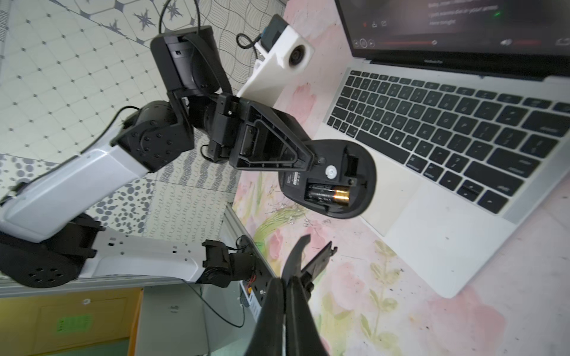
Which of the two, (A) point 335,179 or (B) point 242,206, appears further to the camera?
(B) point 242,206

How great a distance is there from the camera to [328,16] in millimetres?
469

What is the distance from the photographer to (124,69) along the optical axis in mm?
540

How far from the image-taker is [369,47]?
32.4cm

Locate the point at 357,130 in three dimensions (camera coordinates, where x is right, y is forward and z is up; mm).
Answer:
(126, 336, 69)

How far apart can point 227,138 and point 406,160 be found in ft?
0.752

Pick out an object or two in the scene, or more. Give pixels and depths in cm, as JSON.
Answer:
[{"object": "black mouse", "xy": [336, 184], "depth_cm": 15.5}]

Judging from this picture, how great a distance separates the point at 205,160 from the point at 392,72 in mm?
609

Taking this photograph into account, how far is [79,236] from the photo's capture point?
0.320 meters

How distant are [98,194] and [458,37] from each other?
0.464 m

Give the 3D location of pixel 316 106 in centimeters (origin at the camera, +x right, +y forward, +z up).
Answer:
(7.6, 45.0, 14.3)

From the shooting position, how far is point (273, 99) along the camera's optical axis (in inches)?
9.21

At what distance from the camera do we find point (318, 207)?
0.164 m

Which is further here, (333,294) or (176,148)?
(333,294)

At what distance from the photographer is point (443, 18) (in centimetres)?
21.2

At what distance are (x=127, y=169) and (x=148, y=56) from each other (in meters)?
0.464

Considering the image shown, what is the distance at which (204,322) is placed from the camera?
2.451 feet

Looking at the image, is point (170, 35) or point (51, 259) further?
point (51, 259)
